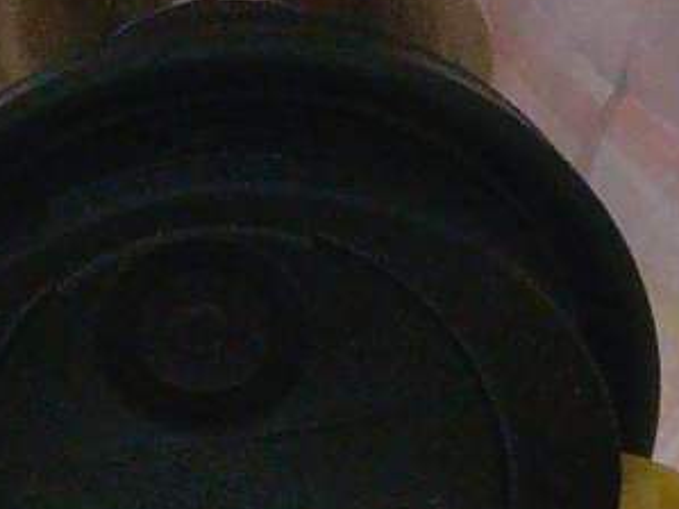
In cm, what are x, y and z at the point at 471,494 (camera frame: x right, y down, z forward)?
(1.1, 2.1, 8.3)

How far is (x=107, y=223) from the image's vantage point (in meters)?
0.067

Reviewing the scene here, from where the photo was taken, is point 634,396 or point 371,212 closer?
point 371,212

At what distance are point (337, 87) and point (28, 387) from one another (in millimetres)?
37

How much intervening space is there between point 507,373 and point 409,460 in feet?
0.039

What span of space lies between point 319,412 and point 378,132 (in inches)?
0.99

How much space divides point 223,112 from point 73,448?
3.2cm

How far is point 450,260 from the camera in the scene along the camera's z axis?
7.4 cm

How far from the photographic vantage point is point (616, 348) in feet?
0.296

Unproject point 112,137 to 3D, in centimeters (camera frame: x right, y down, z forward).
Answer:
(-1.9, -1.0, 7.4)

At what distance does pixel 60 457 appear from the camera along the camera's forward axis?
77mm

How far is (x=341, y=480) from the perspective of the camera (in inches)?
3.22

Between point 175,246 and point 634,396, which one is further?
point 634,396

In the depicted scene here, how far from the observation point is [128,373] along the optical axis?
7.6 cm

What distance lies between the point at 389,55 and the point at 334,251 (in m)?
0.018

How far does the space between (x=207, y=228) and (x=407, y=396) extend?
0.079ft

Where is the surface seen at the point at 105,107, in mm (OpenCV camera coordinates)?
(-20, -12, 73)

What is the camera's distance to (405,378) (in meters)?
0.079

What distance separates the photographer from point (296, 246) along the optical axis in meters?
0.074

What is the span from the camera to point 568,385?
0.262ft

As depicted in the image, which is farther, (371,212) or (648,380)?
(648,380)
